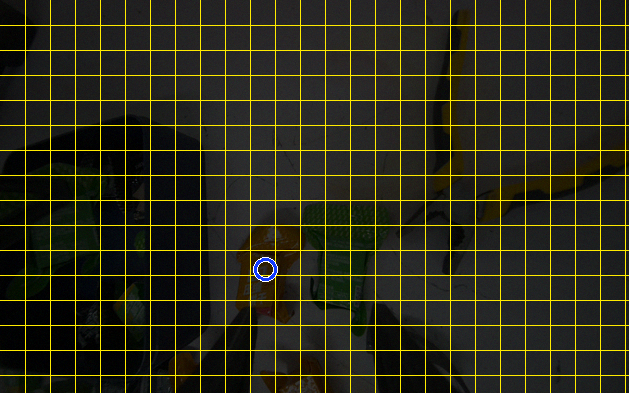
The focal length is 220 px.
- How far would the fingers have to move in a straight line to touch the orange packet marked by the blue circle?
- 90 millimetres
